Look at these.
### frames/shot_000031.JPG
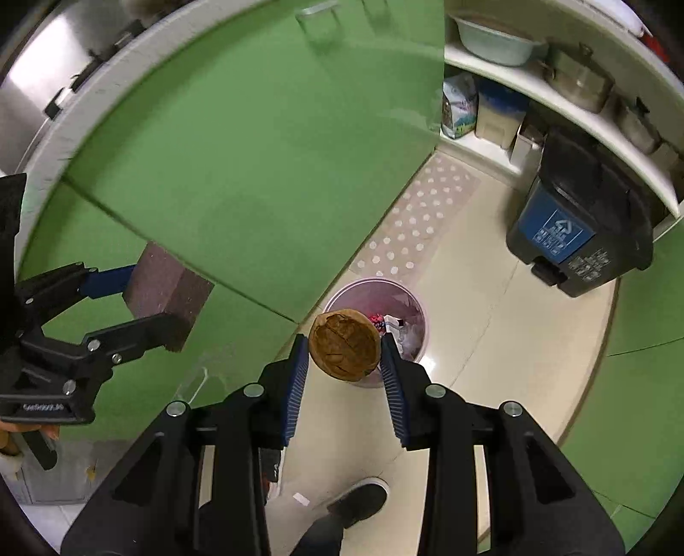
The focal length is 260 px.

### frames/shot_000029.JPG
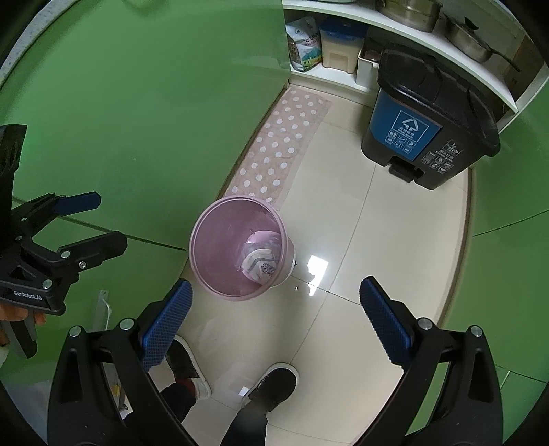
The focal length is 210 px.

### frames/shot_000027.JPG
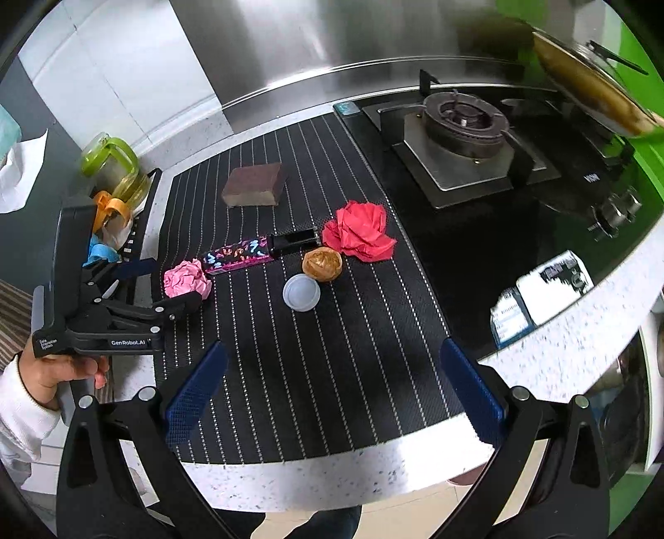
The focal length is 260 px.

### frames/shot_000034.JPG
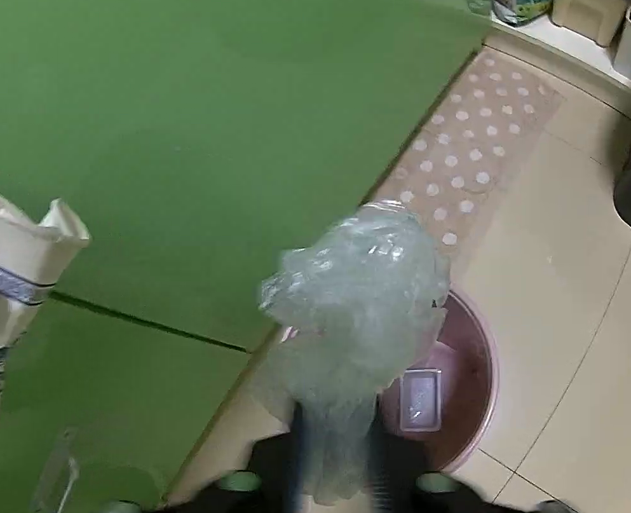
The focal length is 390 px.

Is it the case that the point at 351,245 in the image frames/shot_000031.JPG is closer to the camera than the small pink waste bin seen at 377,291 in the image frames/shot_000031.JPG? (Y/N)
N
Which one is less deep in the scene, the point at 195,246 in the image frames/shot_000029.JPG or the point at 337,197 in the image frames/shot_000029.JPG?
The point at 195,246 in the image frames/shot_000029.JPG
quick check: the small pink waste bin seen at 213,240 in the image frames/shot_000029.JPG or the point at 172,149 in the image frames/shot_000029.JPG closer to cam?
The point at 172,149 in the image frames/shot_000029.JPG
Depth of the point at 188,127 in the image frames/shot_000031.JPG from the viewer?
206 mm
